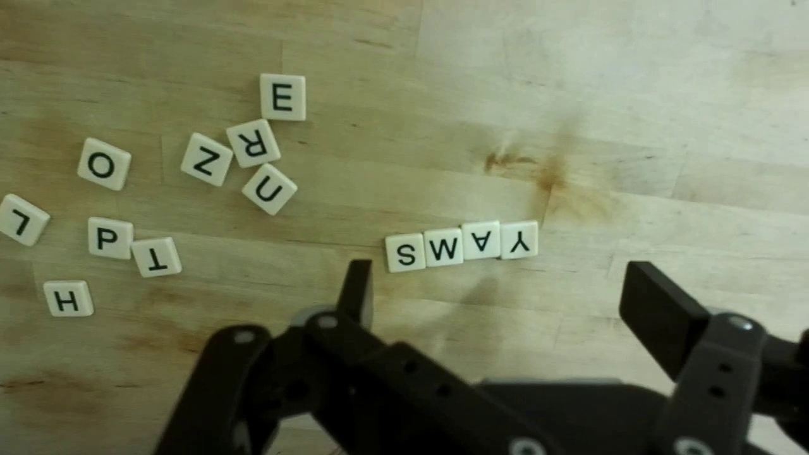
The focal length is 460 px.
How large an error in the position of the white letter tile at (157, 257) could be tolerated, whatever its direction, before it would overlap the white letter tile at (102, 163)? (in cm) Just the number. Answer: 2.5
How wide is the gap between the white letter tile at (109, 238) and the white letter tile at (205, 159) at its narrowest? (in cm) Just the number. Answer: 3.9
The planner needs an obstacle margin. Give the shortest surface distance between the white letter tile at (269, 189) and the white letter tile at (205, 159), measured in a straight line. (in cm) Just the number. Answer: 0.9
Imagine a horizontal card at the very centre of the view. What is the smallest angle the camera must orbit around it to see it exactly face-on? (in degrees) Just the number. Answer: 22
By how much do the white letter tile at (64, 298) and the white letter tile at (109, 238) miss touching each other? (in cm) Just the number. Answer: 1.8
